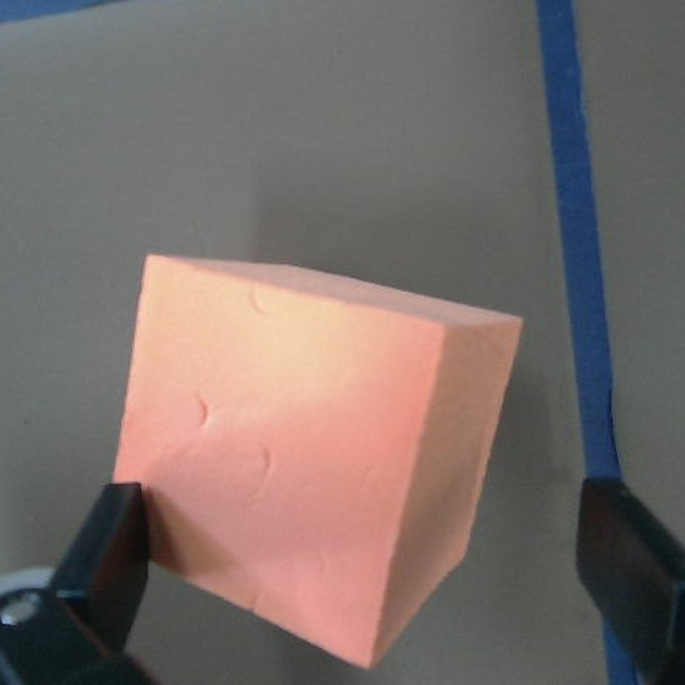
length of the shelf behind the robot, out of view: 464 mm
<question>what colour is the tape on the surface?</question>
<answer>the tape is blue.</answer>
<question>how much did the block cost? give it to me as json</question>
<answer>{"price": null, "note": "can't tell the price from a photo"}</answer>
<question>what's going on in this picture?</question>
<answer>a wrist or gripper camera looks down at a foam-like block on a plain surface marked with strips of tape, with dark gripper fingers at the lower edges.</answer>
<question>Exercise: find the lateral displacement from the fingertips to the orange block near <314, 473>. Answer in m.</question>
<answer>Left 0.010 m.</answer>
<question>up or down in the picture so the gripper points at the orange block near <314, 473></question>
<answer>Up.</answer>
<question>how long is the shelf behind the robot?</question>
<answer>464 mm</answer>
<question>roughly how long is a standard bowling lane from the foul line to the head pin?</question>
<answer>it's about 60 feet, or roughly 18.3 metres.</answer>
